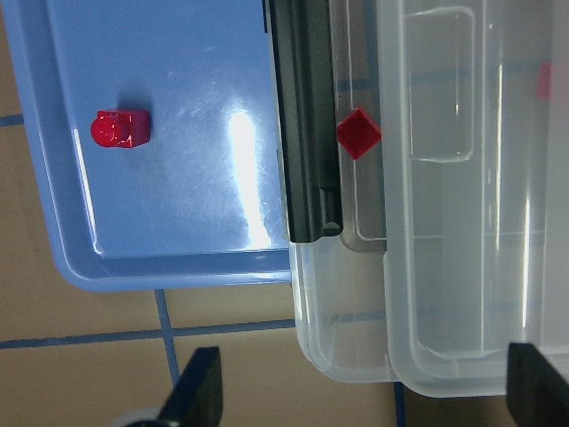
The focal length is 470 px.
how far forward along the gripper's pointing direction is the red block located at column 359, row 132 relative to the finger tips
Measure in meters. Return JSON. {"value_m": 0.228}
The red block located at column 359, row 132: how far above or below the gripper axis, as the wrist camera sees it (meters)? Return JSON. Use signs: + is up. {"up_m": 0.077}
